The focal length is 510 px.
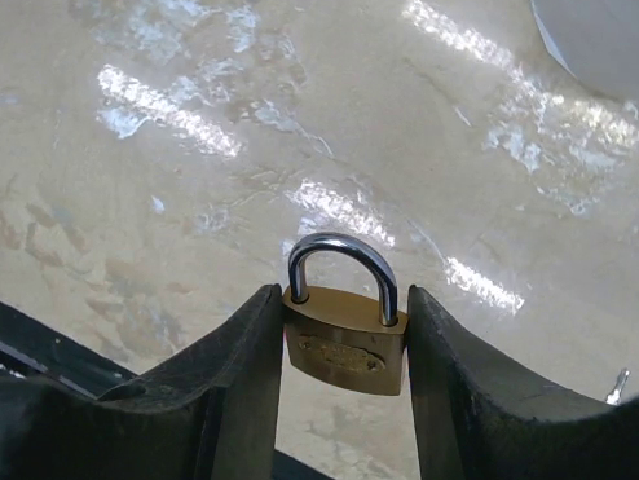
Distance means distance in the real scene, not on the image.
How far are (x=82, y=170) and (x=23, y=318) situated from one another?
0.11 m

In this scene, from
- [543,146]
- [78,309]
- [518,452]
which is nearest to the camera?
[518,452]

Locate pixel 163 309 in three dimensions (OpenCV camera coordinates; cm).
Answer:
(-9.1, 4.1, 30.3)

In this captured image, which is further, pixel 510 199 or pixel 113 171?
pixel 113 171

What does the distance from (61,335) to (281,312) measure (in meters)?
0.25

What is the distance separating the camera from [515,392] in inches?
2.83

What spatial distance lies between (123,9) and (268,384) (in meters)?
0.23

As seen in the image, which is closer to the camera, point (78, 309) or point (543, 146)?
point (543, 146)

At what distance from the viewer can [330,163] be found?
25.9cm

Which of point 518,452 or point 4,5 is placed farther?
point 4,5

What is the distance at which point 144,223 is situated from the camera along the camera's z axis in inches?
11.37

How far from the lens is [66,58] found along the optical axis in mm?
269

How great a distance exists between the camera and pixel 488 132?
23.9 centimetres

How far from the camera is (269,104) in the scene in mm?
256

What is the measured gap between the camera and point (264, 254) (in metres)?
0.28

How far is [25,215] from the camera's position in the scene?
0.30 metres

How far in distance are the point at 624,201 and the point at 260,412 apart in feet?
0.71

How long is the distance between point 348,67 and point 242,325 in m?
0.17

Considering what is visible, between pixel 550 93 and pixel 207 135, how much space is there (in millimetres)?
170

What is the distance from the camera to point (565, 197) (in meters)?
0.24

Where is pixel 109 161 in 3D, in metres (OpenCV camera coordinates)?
(-0.114, -0.043, 0.282)

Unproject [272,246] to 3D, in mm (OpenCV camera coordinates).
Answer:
(-25, 3, 278)

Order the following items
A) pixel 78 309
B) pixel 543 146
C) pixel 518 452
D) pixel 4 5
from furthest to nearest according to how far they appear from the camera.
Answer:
pixel 78 309, pixel 4 5, pixel 543 146, pixel 518 452
